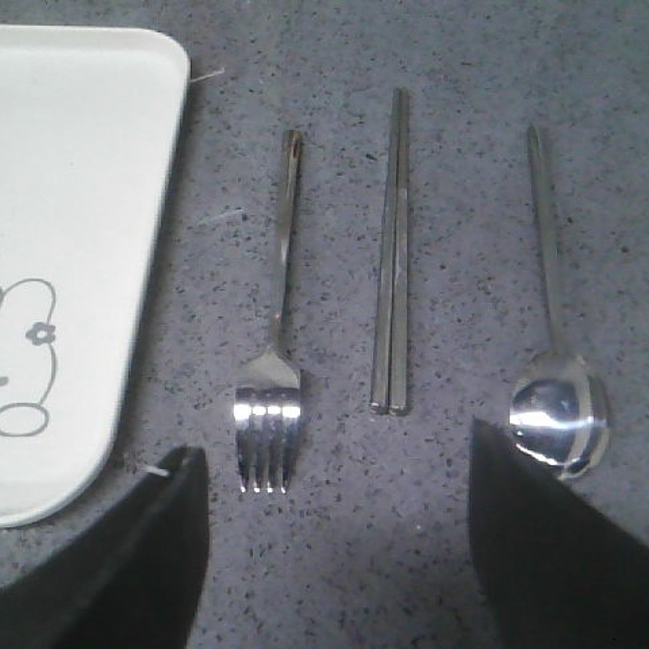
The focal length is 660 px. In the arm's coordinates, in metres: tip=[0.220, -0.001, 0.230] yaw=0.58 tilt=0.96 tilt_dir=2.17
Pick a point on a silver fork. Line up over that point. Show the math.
Silver fork: at (267, 411)
Spot straight below the gripper: (360, 621)
Offset right in the picture ≈ -0.033 m
Offset up in the picture ≈ 0.073 m
Picture right, in the arm's axes = (cos(yaw), sin(yaw)) = (cos(0.58), sin(0.58)) = (0.836, 0.548)
Picture up, in the arm's axes = (-sin(yaw), cos(yaw)) = (-0.548, 0.836)
Move = offset right × picture right + offset up × picture up = -0.033 × (0.836, 0.548) + 0.073 × (-0.548, 0.836) = (-0.068, 0.043) m
New position = tip + move = (0.220, -0.001) + (-0.068, 0.043) = (0.152, 0.042) m
Length of the move = √((-0.068)² + 0.043²) = 0.080 m
Lined up before moving (within 0.02 m)? 0.080 ≥ 0.02, so no
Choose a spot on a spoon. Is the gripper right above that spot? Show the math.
Spoon: at (557, 415)
Spot straight below the gripper: (360, 621)
Offset right in the picture ≈ 0.078 m
Offset up in the picture ≈ 0.071 m
Picture right, in the arm's axes = (cos(yaw), sin(yaw)) = (cos(0.58), sin(0.58)) = (0.836, 0.548)
Picture up, in the arm's axes = (-sin(yaw), cos(yaw)) = (-0.548, 0.836)
Move = offset right × picture right + offset up × picture up = 0.078 × (0.836, 0.548) + 0.071 × (-0.548, 0.836) = (0.026, 0.102) m
New position = tip + move = (0.220, -0.001) + (0.026, 0.102) = (0.246, 0.101) m
Length of the move = √(0.026² + 0.102²) = 0.105 m
Lined up (within 0.02 m)? 0.105 ≥ 0.02, so no
